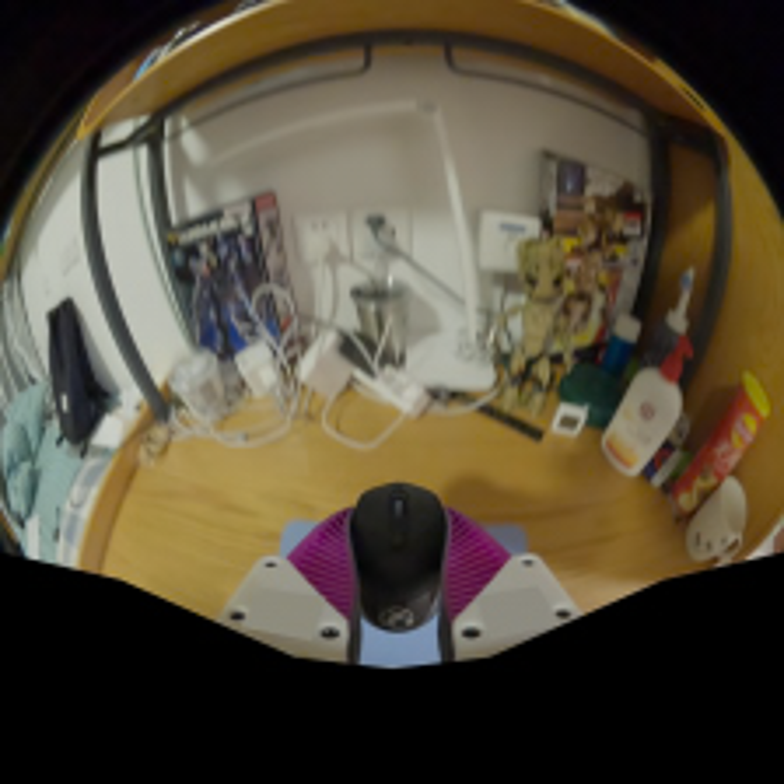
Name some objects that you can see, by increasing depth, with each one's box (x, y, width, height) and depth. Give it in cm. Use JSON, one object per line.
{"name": "white pump bottle", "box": [602, 336, 91, 140], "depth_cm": 25.6}
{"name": "wooden figurine", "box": [497, 238, 81, 178], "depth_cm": 32.7}
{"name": "blue bottle", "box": [602, 315, 38, 63], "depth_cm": 39.0}
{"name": "white power strip", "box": [354, 368, 76, 48], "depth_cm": 41.5}

